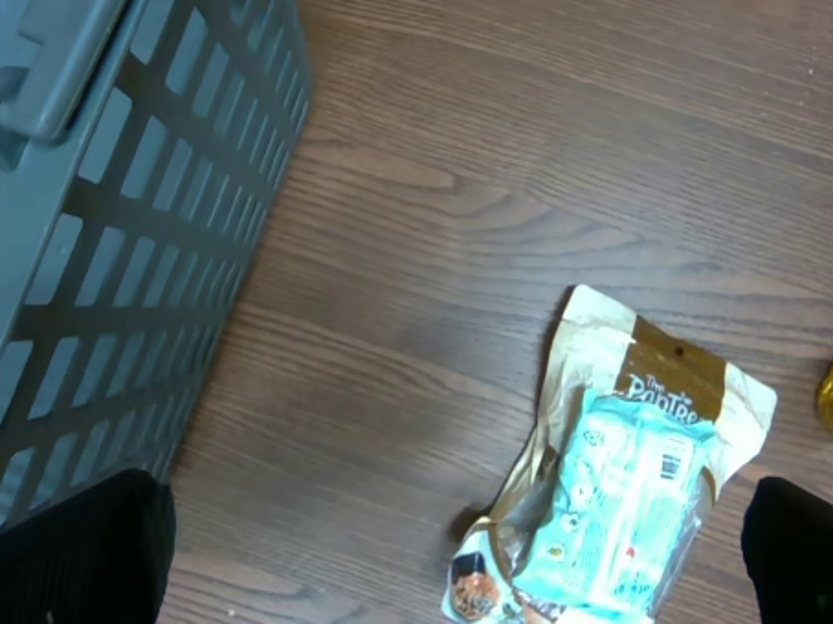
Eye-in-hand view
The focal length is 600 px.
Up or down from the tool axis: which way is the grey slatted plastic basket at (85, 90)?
In gripper coordinates, the vertical direction toward the grey slatted plastic basket at (85, 90) is up.

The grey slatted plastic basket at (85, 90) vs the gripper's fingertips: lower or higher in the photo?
In the photo, the grey slatted plastic basket at (85, 90) appears higher than the gripper's fingertips.

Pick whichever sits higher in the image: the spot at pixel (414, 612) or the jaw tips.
The jaw tips are higher in the image.

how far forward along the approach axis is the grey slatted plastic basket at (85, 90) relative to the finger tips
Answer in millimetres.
The grey slatted plastic basket at (85, 90) is 76 mm ahead.

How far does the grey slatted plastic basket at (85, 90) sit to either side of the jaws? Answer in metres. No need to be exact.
Approximately 0.08 m left.

